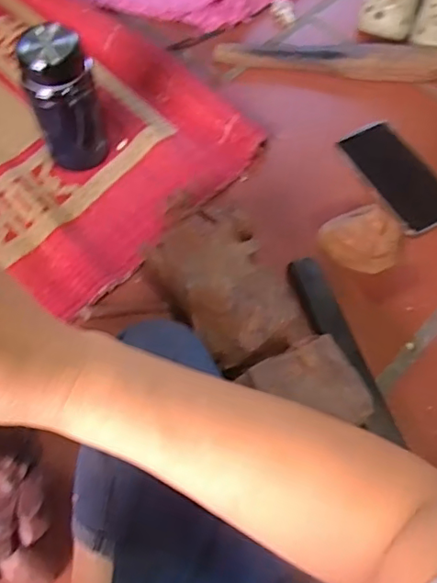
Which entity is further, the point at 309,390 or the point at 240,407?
the point at 309,390

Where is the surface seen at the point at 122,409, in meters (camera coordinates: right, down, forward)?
(-0.046, 0.056, 0.270)

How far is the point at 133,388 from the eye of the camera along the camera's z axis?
0.272 m

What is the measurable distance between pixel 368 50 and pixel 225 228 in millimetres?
434

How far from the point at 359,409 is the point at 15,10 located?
35.57 inches

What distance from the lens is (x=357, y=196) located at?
814 millimetres

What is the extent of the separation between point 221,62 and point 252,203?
0.996 feet

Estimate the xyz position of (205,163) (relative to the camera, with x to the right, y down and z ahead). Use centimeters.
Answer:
(-2.1, -19.9, 84.3)

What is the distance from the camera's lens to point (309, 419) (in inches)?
11.59

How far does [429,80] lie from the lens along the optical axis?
0.891m

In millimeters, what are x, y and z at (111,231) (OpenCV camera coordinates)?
(-158, -89, 803)

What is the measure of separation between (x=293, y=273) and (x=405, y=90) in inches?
15.41

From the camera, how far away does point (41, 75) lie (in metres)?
0.682

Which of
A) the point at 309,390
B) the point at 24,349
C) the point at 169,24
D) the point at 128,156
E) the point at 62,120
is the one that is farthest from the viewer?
the point at 169,24

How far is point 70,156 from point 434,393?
605 mm

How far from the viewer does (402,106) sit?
2.837 feet

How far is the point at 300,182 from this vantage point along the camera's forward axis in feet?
2.731

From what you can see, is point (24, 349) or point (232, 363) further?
point (232, 363)

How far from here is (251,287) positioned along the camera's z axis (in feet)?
2.182

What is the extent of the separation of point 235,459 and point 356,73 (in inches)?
31.16

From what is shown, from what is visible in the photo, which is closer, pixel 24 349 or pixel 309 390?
pixel 24 349

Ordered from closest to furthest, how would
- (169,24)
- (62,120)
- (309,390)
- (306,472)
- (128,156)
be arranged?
(306,472)
(309,390)
(62,120)
(128,156)
(169,24)

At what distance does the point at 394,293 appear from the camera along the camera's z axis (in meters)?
0.761
